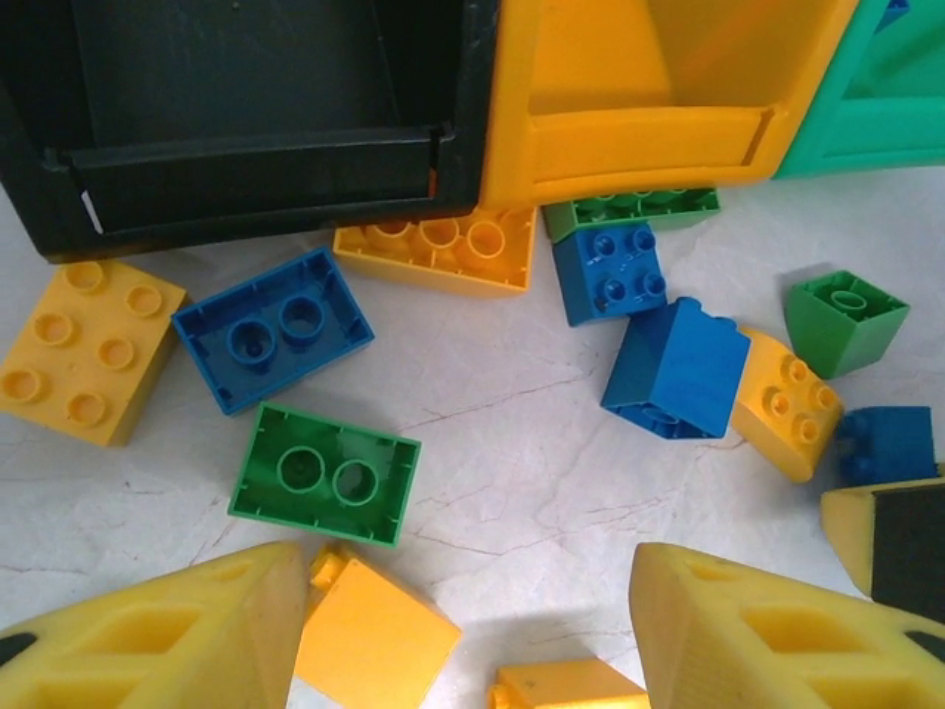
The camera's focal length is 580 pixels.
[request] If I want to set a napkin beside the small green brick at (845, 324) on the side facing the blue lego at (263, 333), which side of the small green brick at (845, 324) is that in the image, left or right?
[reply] left
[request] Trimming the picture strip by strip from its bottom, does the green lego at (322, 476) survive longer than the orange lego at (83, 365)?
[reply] no
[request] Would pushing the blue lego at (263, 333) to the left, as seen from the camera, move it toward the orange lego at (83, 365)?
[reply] yes
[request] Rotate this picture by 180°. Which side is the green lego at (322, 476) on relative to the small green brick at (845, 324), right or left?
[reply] right
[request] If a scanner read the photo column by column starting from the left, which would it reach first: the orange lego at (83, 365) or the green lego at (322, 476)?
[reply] the orange lego
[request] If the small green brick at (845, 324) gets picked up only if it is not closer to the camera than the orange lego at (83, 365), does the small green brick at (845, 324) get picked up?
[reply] yes
